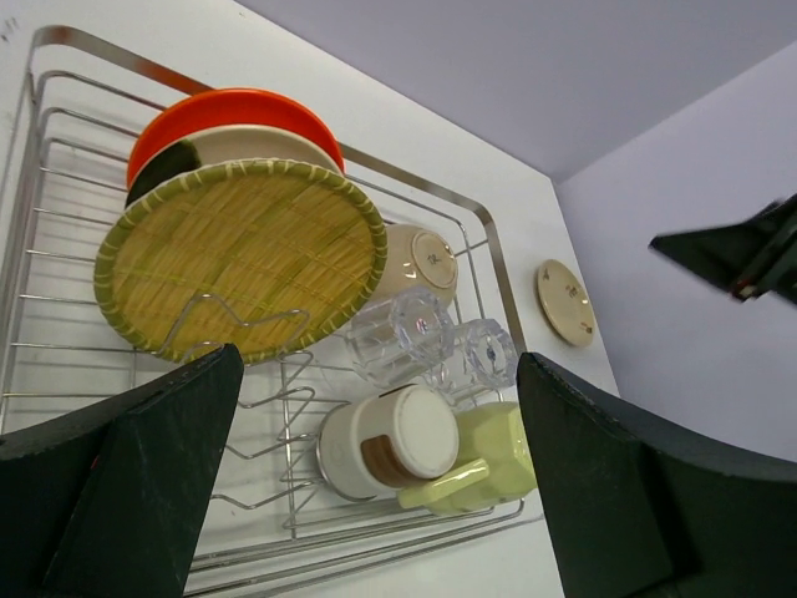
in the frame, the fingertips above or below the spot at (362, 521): above
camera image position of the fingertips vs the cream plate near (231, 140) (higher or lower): lower
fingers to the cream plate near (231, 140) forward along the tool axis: 0.181 metres
